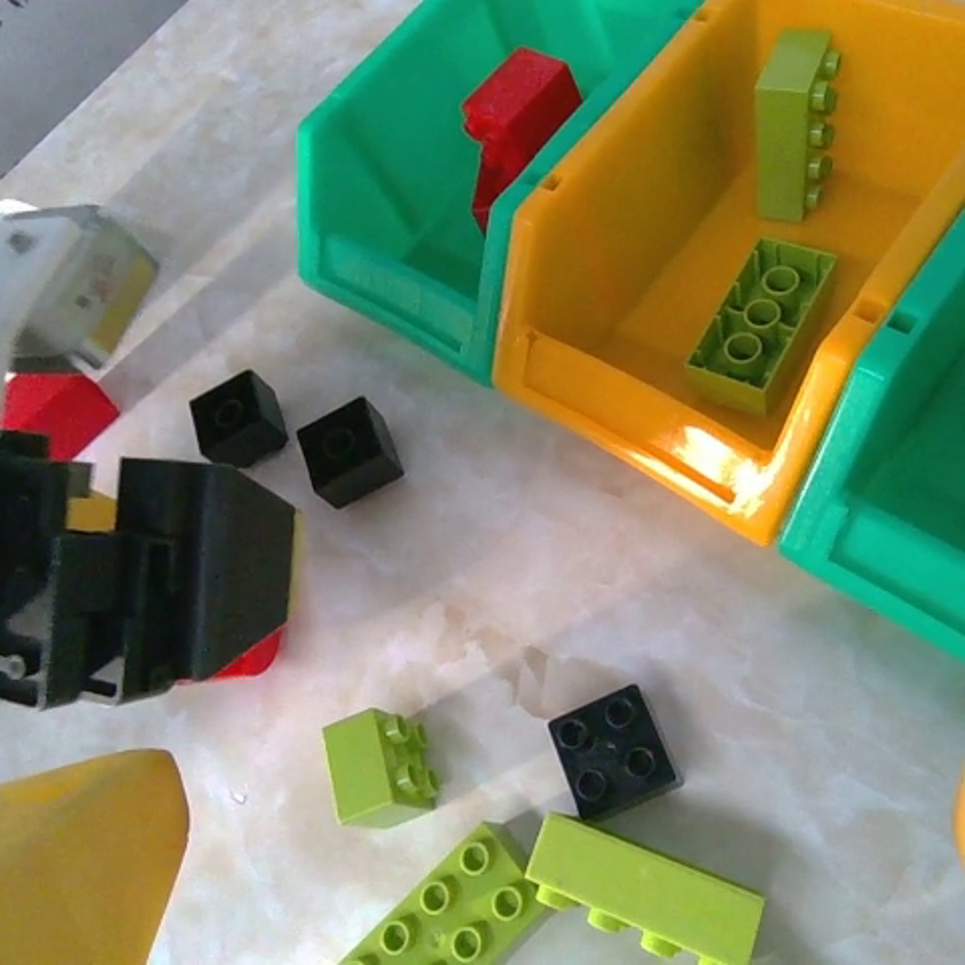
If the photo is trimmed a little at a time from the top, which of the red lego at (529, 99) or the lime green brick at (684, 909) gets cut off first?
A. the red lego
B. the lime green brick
A. the red lego
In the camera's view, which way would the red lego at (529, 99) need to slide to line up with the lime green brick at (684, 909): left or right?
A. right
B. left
A. right
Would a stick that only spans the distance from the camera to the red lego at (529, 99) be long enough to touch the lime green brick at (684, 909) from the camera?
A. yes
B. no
A. yes
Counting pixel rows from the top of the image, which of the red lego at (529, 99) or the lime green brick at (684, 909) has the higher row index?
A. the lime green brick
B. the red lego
A. the lime green brick
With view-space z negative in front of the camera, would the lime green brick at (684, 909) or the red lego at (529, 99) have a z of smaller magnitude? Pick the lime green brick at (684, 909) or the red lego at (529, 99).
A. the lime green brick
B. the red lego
A. the lime green brick
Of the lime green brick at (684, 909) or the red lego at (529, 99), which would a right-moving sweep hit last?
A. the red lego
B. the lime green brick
B. the lime green brick
